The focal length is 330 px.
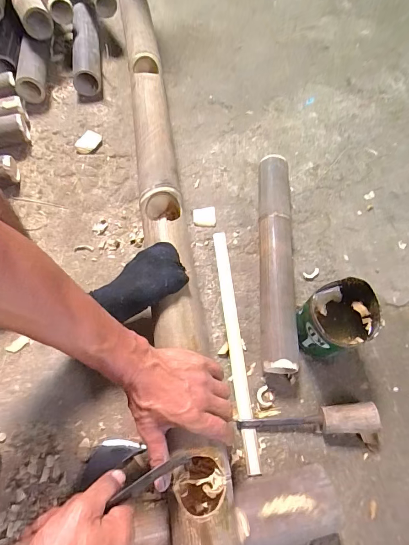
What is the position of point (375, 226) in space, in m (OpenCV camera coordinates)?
(0.339, -0.092, 0.661)

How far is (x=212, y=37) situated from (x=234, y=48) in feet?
0.231

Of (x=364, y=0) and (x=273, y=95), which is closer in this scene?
(x=273, y=95)

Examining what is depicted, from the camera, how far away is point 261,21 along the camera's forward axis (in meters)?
1.010

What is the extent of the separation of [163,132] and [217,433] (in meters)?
0.542

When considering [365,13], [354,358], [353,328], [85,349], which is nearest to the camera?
[85,349]

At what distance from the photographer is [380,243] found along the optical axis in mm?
649

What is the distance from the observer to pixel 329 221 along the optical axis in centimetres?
67.3

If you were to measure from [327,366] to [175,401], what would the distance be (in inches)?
11.48

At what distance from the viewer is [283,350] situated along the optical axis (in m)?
0.521

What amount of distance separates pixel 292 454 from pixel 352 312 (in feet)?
0.758

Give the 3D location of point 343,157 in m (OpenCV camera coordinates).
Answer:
(0.314, -0.260, 0.753)

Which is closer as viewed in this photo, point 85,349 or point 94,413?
point 85,349

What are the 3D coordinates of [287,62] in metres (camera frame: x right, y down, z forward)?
(0.225, -0.569, 0.905)

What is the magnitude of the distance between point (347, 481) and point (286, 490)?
113 millimetres

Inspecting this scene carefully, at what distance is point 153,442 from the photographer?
0.374 metres

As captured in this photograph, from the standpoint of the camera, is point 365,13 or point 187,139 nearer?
point 187,139

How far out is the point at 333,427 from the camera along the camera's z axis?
1.599 feet

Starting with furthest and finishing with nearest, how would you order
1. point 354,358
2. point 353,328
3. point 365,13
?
point 365,13 > point 354,358 > point 353,328

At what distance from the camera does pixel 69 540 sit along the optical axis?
0.269 meters

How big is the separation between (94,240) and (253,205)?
1.062ft

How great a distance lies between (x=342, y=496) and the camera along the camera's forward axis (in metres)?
0.470

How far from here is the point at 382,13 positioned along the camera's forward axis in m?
1.025
